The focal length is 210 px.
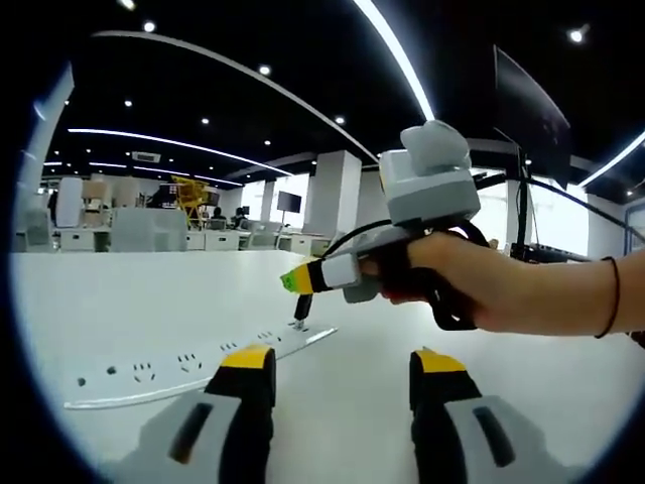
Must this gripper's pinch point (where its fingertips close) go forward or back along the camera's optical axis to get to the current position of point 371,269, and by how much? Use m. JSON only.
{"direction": "forward", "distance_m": 0.021}

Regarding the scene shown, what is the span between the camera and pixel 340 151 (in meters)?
3.96

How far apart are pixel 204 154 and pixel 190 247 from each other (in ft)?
13.61

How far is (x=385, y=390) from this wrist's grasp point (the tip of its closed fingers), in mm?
69

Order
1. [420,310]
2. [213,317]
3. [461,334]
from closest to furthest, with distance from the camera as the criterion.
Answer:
[213,317] → [461,334] → [420,310]

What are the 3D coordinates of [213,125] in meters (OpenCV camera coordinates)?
(-2.489, -2.444, 3.175)

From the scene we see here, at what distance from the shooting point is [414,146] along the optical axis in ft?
0.41

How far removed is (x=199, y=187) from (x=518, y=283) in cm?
258.2

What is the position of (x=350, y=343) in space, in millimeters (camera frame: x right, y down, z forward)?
(13, 99, 205)

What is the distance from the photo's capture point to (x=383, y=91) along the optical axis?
2.30 meters

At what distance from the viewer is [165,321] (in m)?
0.16

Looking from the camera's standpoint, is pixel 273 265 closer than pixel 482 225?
Yes

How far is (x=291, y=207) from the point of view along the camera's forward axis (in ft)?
12.90

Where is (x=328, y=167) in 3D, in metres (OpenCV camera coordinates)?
(-0.201, -1.632, 4.112)

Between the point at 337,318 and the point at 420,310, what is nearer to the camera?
the point at 337,318

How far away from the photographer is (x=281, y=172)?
18.245 ft

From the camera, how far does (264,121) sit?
128.88 inches

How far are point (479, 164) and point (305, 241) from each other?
376.1 cm

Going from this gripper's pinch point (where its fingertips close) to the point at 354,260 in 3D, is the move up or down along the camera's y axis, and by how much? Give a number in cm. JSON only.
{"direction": "up", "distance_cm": 4.2}

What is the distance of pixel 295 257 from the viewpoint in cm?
78.8

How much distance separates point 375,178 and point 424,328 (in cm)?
520.1

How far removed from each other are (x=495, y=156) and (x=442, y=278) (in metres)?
4.39

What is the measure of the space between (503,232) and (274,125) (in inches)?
194.39

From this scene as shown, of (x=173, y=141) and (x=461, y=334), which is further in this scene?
(x=173, y=141)

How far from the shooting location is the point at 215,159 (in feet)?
15.40

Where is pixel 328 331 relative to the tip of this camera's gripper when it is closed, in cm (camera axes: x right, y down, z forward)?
(-0.9, 4.3, 10.2)

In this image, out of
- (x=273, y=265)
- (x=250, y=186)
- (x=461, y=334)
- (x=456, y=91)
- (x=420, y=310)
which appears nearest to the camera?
(x=461, y=334)
